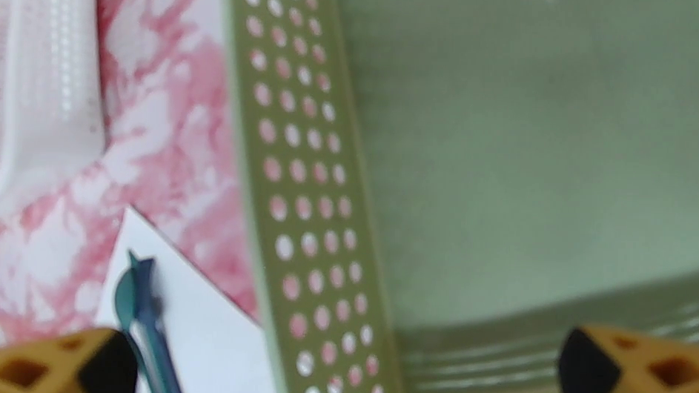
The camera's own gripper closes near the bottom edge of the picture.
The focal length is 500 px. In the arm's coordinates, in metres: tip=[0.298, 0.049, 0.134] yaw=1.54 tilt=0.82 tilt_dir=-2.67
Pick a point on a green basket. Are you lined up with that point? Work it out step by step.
Green basket: at (282, 139)
Where the gripper would land if lowered straight down: (492, 293)
Gap right in the picture ≈ -0.067 m
Gap up in the picture ≈ 0.065 m
Picture right, in the arm's axes = (cos(yaw), sin(yaw)) = (cos(1.54), sin(1.54)) = (0.031, 1.000)
Picture up, in the arm's axes = (-sin(yaw), cos(yaw)) = (-1.000, 0.031)
Move = gap right × picture right + gap up × picture up = -0.067 × (0.031, 1.000) + 0.065 × (-1.000, 0.031) = (-0.067, -0.065) m
Goal = tip + move = (0.298, 0.049) + (-0.067, -0.065) = (0.231, -0.016) m
Length of the move = √((-0.067)² + (-0.065)²) = 0.093 m
Lined up (within 0.02 m)? 0.093 ≥ 0.02, so no
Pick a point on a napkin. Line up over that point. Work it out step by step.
Napkin: at (215, 362)
Where the gripper would land if lowered straight down: (492, 293)
Gap right in the picture ≈ -0.169 m
Gap up in the picture ≈ -0.055 m
Picture right, in the arm's axes = (cos(yaw), sin(yaw)) = (cos(1.54), sin(1.54)) = (0.031, 1.000)
Picture up, in the arm's axes = (-sin(yaw), cos(yaw)) = (-1.000, 0.031)
Move = gap right × picture right + gap up × picture up = -0.169 × (0.031, 1.000) + (-0.055) × (-1.000, 0.031) = (0.050, -0.171) m
Goal = tip + move = (0.298, 0.049) + (0.050, -0.171) = (0.348, -0.122) m
Length of the move = √(0.050² + (-0.171)²) = 0.178 m
Already lined up (within 0.02 m)? 0.178 ≥ 0.02, so no
